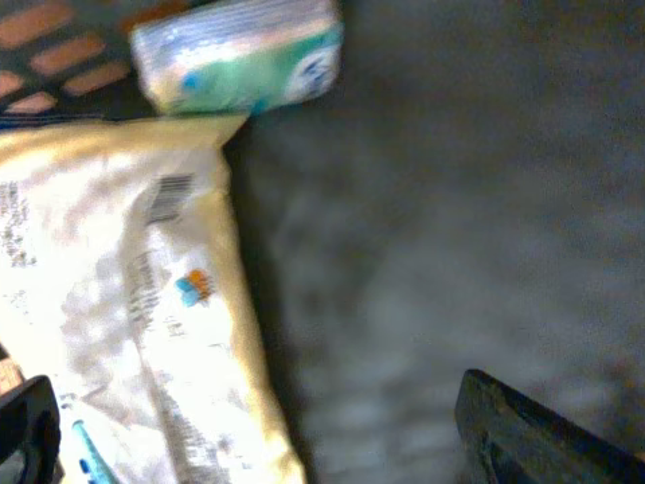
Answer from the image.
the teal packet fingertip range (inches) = 4.9
